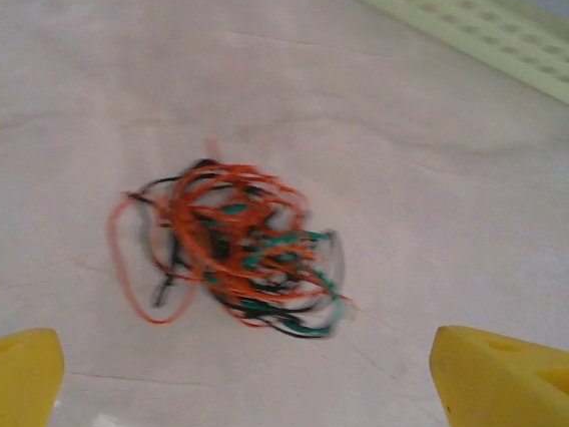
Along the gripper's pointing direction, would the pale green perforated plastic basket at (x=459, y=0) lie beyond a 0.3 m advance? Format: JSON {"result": false}
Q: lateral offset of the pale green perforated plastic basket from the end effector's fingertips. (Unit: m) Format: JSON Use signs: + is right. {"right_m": 0.118}
